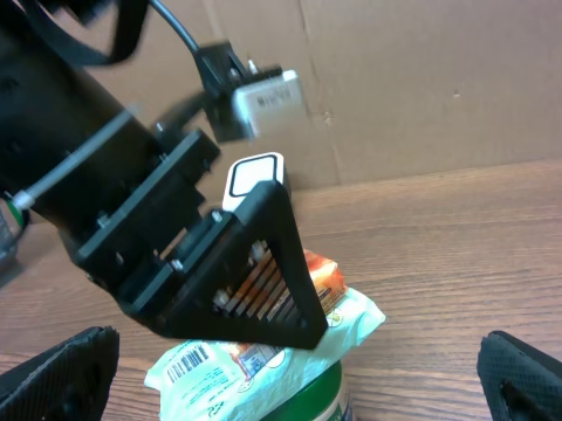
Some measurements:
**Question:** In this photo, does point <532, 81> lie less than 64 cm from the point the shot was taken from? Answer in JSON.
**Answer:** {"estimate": true}

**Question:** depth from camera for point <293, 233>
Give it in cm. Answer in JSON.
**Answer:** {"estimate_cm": 14.5}

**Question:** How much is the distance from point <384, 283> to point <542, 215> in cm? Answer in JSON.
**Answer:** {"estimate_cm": 20.0}

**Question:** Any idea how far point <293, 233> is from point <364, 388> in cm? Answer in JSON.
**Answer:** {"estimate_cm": 19.8}

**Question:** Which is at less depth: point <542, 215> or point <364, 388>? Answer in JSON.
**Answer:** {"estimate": "point <364, 388>"}

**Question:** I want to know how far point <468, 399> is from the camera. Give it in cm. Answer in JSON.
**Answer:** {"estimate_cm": 25.4}

